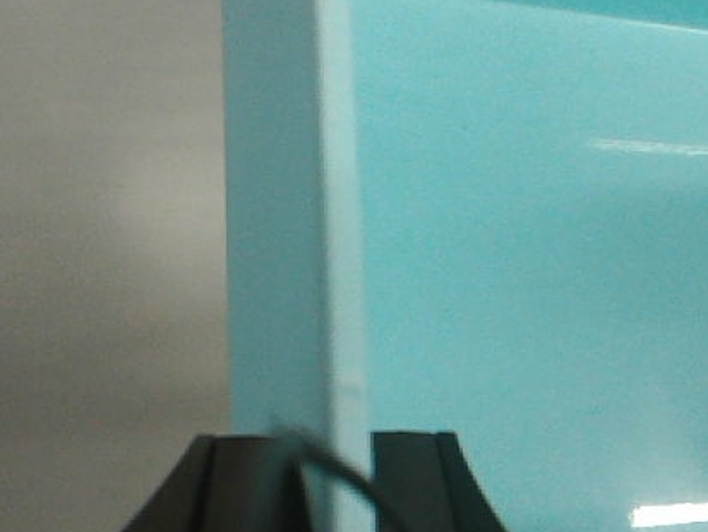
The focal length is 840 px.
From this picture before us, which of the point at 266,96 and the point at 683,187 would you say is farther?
the point at 683,187

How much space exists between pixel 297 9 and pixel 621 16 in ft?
0.512

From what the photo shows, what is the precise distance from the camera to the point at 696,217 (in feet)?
0.738

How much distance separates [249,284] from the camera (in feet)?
0.503

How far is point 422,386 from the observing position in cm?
17.2

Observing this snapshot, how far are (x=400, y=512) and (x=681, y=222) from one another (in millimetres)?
158

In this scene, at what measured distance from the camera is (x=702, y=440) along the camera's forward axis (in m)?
0.204

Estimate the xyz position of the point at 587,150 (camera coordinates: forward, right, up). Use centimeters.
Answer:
(21.1, 5.7, 2.8)

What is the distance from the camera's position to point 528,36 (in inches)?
8.76

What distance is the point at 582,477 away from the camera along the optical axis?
0.601ft

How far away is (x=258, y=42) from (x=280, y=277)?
2.05 inches

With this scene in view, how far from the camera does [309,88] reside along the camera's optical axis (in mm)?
109

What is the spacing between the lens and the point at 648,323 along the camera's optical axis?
20.7 cm

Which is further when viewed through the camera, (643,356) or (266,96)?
(643,356)

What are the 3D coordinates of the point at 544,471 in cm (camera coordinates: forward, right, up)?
(18.0, 3.9, -4.2)

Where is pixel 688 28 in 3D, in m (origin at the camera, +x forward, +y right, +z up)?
(0.252, 0.096, 0.069)

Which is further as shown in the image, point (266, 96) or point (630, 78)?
point (630, 78)

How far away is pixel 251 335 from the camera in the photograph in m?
0.149

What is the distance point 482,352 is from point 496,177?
4.2 cm

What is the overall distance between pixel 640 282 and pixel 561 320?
30 millimetres

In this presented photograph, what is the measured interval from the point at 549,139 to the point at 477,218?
3.2cm
